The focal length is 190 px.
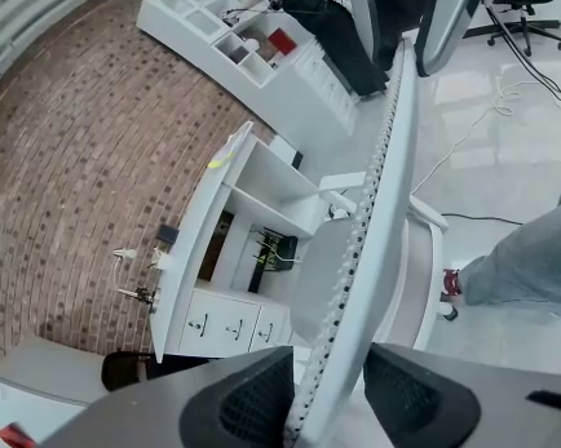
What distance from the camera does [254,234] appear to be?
1.57 meters

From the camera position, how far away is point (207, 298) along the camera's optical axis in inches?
34.47

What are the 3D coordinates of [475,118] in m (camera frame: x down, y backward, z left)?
(-0.673, -0.726, -1.078)

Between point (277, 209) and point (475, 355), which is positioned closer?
point (475, 355)

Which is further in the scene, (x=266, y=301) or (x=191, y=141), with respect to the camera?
(x=191, y=141)

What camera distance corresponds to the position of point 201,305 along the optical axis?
853 millimetres

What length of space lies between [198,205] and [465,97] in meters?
1.79

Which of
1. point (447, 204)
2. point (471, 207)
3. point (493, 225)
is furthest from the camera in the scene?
point (447, 204)

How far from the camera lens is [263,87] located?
54.02 inches

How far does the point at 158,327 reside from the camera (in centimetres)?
85.0

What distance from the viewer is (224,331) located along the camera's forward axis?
2.940 ft

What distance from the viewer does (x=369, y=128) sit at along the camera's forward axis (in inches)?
55.23

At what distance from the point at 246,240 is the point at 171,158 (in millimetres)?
794

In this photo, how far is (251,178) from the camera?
56.99 inches

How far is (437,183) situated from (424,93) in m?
0.91

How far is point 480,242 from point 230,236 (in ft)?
4.74

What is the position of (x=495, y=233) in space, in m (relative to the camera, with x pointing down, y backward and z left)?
(0.013, -0.497, -0.856)

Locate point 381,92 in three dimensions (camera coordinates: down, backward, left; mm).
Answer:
(-1277, -1509, -882)

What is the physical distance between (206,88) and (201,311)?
162.2cm

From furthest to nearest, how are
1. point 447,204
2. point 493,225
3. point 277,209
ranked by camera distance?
point 277,209
point 447,204
point 493,225

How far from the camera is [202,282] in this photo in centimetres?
120.3

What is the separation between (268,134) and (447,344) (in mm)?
1973

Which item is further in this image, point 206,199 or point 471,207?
point 206,199
